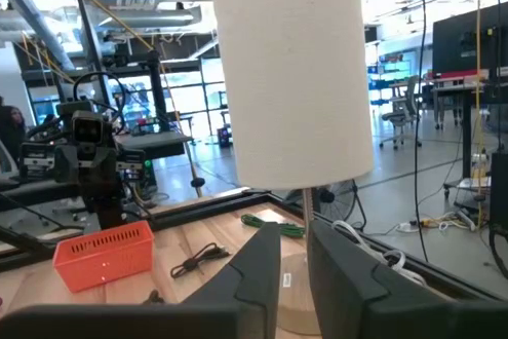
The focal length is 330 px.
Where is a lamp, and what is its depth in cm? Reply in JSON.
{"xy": [289, 32], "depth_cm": 29.7}
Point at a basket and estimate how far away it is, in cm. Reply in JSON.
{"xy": [100, 257], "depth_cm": 51.0}
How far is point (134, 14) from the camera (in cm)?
443.6
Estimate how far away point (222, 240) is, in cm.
64.7
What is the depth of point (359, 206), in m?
2.90
